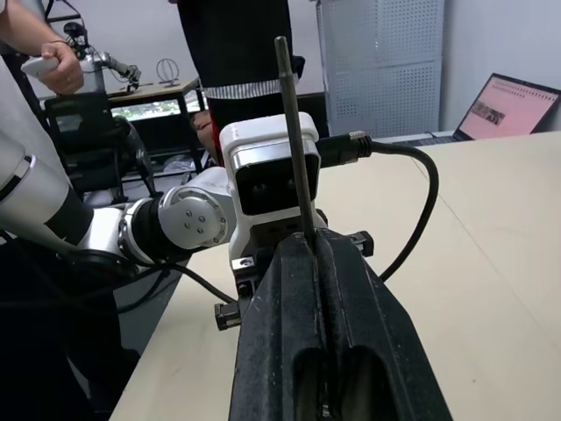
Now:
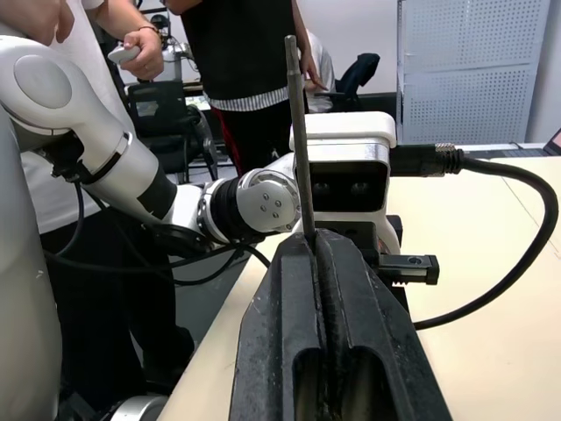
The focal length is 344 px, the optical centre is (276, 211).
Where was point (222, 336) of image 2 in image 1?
[159, 351]
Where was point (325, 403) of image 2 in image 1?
on the gripper
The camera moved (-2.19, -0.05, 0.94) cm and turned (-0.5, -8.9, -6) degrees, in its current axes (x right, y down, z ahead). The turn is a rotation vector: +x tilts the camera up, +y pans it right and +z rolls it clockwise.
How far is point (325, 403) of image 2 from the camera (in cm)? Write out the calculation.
Match in image 1: it moves with the camera, so can't triangulate
Estimated depth: about 6.2 cm
